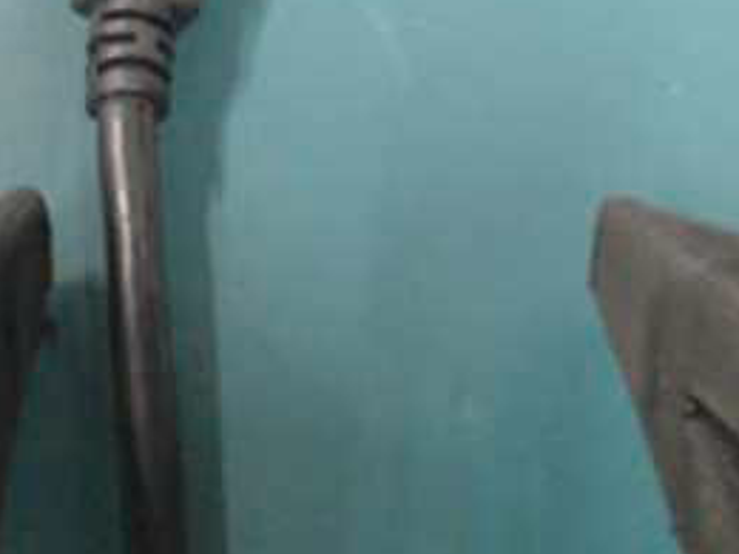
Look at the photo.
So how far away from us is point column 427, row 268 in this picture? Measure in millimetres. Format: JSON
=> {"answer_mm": 165}
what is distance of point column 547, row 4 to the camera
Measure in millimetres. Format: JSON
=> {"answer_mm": 169}
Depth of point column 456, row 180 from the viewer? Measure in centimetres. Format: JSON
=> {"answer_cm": 16.1}
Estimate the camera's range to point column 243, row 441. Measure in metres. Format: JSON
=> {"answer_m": 0.167}
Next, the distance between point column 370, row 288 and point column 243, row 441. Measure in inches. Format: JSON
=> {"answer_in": 0.7}
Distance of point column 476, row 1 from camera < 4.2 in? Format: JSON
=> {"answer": false}
